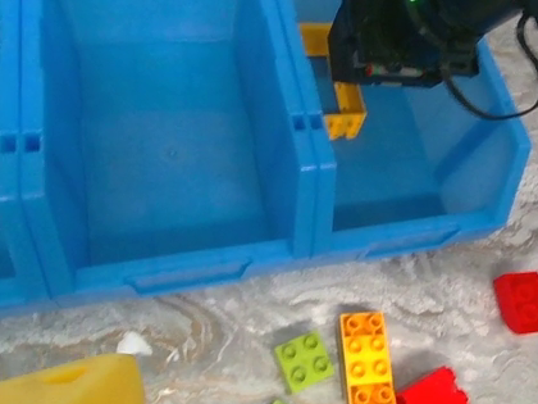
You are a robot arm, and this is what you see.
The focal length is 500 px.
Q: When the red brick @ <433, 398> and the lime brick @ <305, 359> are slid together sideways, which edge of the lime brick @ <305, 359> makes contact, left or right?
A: right
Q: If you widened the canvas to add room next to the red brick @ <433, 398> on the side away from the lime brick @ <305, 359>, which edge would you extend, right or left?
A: right
